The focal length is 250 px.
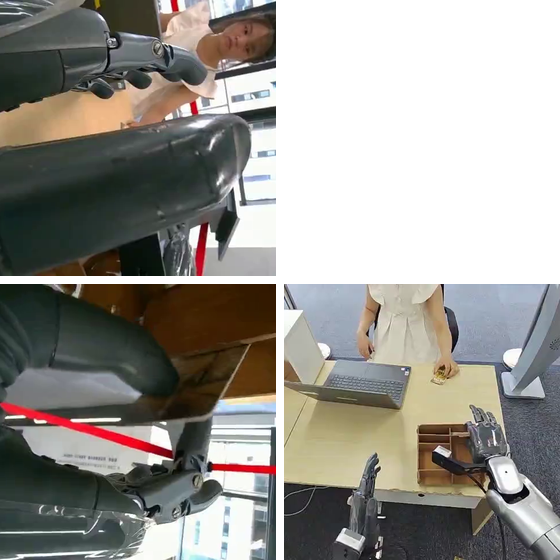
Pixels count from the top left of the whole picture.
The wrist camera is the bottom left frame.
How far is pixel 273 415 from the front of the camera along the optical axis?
2901 mm

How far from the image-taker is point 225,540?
3446 mm

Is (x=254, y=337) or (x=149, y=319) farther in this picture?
(x=149, y=319)

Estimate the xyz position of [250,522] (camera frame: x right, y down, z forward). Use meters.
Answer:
(1.590, 1.422, 3.284)

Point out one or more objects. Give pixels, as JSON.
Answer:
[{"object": "shiny card", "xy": [184, 396]}]

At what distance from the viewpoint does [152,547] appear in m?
3.161

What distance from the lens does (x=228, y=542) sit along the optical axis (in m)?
3.423

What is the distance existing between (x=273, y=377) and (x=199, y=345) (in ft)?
0.144

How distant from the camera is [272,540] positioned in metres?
2.809

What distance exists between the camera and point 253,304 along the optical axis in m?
0.115

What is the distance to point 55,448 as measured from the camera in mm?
4467

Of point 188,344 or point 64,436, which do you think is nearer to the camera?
point 188,344

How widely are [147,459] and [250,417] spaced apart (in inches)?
57.10

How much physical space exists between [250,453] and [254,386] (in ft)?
12.705

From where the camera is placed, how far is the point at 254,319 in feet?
0.370

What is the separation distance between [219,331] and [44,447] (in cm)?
489.4

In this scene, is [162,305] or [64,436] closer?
[162,305]

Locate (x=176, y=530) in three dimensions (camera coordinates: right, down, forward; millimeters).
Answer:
(592, 1649, 3686)
